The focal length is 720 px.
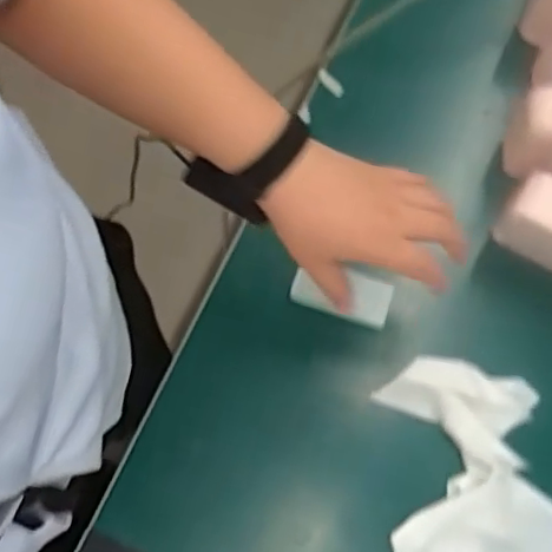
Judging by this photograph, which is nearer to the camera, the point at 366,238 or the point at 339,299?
the point at 366,238

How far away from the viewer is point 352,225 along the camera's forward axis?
48.3 centimetres

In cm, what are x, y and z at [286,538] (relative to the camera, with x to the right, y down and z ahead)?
(0.9, 23.0, 62.4)

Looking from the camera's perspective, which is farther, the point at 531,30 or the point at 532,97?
the point at 531,30

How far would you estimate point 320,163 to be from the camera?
1.601 ft

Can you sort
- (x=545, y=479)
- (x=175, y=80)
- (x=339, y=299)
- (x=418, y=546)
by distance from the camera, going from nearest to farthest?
1. (x=175, y=80)
2. (x=339, y=299)
3. (x=418, y=546)
4. (x=545, y=479)

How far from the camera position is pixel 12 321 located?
27.6cm

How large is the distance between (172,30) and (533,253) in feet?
1.281

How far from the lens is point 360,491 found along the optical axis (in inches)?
25.28

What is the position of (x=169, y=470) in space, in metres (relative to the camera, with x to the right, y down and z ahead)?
(-0.097, 0.177, 0.652)

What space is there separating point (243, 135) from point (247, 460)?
324 mm

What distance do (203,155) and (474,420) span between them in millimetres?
331

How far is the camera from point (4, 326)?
27.3cm

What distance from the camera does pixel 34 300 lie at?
0.930 ft

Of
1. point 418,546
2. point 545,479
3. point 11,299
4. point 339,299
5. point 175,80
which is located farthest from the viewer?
point 545,479

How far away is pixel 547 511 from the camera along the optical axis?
0.603m

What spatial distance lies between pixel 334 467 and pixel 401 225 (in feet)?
0.888

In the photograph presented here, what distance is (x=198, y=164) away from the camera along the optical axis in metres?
0.508

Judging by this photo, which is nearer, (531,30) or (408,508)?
(408,508)

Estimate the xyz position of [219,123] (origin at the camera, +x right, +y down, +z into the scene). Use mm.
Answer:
(-36, -99, 468)

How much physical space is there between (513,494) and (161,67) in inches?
17.44

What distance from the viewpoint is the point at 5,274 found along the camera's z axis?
266 millimetres
